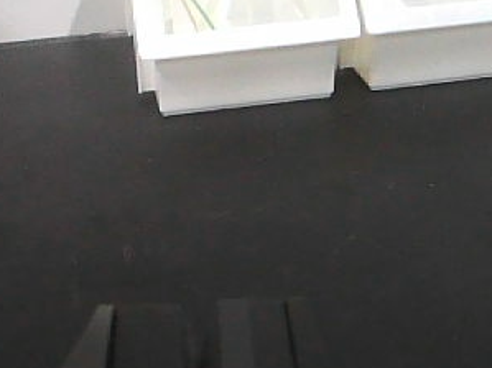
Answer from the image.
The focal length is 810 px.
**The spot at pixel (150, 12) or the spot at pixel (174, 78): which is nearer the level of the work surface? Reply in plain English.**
Of the spot at pixel (150, 12) and the spot at pixel (174, 78), the spot at pixel (174, 78) is lower.

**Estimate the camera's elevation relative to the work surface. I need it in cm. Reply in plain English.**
The camera is 25.4cm above the work surface.

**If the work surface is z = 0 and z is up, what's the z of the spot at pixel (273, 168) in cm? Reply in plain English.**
Measured up from the work surface, the spot at pixel (273, 168) is at 0.0cm.

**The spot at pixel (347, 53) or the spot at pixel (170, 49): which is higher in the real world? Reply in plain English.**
Of the spot at pixel (347, 53) and the spot at pixel (170, 49), the spot at pixel (170, 49) is higher.

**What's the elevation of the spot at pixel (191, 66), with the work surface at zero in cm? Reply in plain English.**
The spot at pixel (191, 66) is 4.0cm above the work surface.

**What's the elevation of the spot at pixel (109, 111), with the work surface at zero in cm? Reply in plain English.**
Measured up from the work surface, the spot at pixel (109, 111) is at 0.0cm.

